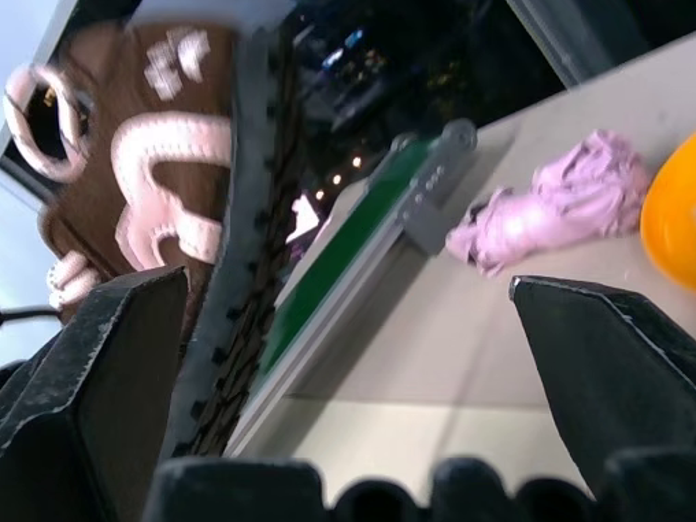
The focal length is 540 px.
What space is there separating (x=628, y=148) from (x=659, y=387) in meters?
0.38

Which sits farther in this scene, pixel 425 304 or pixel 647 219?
pixel 425 304

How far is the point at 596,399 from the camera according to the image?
3.20 inches

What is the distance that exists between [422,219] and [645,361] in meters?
0.46

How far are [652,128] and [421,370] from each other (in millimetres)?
277

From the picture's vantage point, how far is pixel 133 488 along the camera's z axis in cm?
6.9

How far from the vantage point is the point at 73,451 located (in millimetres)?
59

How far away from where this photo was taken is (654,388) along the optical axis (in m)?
0.07

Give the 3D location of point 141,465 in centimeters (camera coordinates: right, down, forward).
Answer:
(-2.8, 2.8, 7.3)

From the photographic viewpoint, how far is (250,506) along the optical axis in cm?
4.7

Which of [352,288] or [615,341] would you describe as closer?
[615,341]

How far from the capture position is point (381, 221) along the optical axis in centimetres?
50.8

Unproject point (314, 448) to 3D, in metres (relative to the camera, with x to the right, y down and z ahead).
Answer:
(-0.031, 0.172, 0.496)

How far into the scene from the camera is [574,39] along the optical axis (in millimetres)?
879

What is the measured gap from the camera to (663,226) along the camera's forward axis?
0.35m

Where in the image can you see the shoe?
(237, 247)

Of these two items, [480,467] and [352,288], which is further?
[352,288]

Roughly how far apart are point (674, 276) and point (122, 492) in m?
0.34
